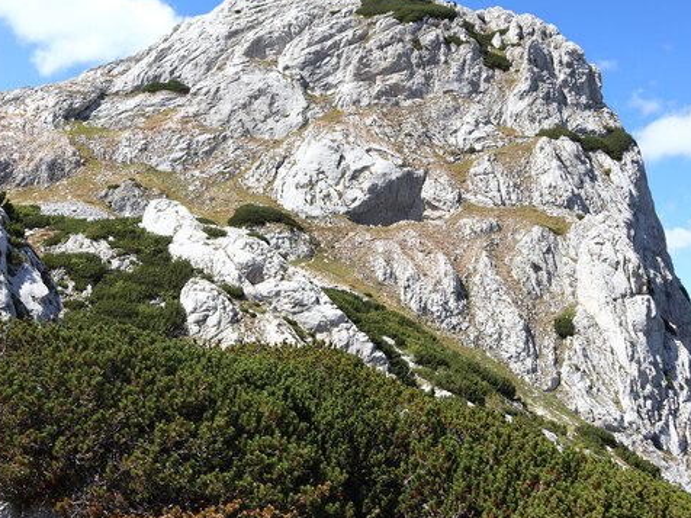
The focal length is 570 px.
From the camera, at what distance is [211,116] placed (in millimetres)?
58592

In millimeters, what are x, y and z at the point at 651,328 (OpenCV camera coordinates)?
(20903, 4768, 39140)

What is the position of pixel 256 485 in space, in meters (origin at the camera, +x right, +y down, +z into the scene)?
(-1.62, 4.10, 10.29)

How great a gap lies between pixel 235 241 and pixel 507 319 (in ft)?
64.0

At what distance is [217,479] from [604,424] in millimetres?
30309

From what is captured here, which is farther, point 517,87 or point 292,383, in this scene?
point 517,87

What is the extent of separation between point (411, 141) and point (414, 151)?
1567 mm

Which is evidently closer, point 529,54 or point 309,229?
point 309,229

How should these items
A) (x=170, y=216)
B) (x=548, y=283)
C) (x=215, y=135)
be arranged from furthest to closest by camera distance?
(x=215, y=135) → (x=548, y=283) → (x=170, y=216)

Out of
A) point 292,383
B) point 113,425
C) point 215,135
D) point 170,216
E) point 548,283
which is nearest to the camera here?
point 113,425

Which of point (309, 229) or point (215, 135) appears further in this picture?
point (215, 135)

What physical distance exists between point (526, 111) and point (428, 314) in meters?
30.0

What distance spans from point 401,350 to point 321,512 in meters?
19.9

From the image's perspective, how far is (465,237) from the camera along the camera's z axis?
1772 inches

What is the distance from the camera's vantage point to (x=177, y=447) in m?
10.8

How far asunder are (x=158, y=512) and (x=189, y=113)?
2133 inches

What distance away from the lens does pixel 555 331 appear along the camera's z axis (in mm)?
38855

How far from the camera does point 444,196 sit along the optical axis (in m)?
49.1

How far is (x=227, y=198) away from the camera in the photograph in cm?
4971

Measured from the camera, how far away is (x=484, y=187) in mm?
50019

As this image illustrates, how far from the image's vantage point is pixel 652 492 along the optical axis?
12150 millimetres

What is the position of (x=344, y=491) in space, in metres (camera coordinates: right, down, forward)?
(-0.01, 5.06, 12.39)

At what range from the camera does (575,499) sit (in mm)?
11369
